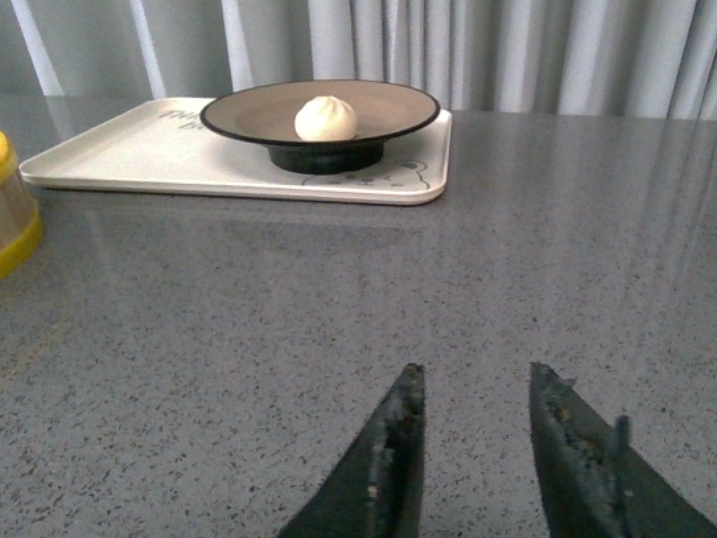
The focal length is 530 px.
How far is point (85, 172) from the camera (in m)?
0.493
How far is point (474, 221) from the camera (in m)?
0.420
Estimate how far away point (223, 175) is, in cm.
48.7
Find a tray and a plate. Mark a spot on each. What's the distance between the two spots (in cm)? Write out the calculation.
Tray: pixel (156, 147), depth: about 55.7 cm
Plate: pixel (256, 115), depth: about 54.0 cm
Difference in the image plane: about 11.6 cm
Depth difference = 55.7 - 54.0 = 1.7 cm
Total distance = sqrt(difference in the image plane^2 + depth difference^2) = sqrt(11.6^2 + 1.7^2) = 11.7 cm
